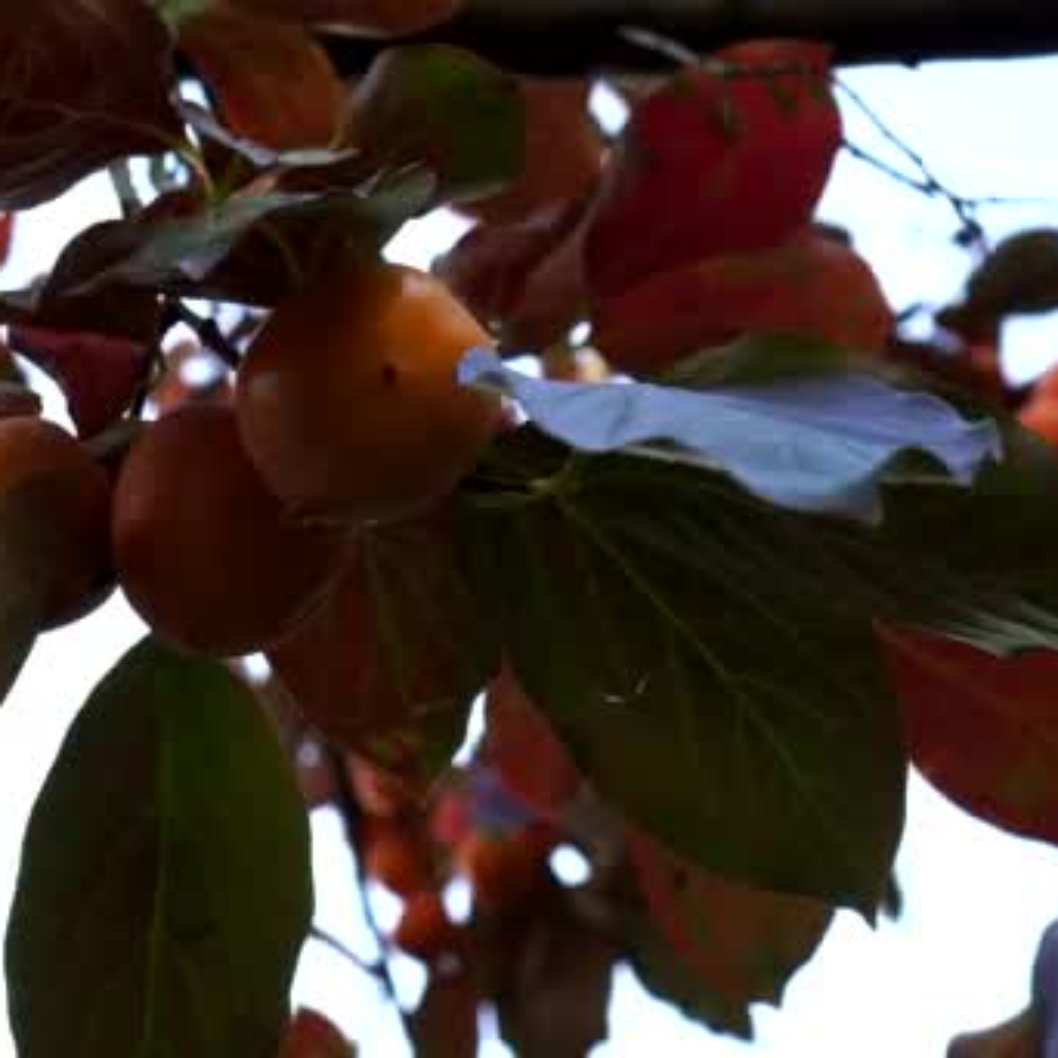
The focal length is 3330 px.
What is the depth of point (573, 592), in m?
0.710
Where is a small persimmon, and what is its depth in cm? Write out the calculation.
Position in the image: (363, 394)
Edge pixels: (320, 515), (409, 270)
Span in the image = √((409 − 320)² + (515 − 270)²) = 261 px
Actual span ≈ 4.9 cm
Depth = focal length × actual span / span in the image = 3330 × 4.9 / 261 = 62.5 cm
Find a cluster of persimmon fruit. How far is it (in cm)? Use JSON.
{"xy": [230, 468], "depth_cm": 65.5}
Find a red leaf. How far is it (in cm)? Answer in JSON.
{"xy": [1053, 750], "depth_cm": 81.2}
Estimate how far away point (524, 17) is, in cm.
92.0
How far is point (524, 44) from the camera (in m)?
0.924
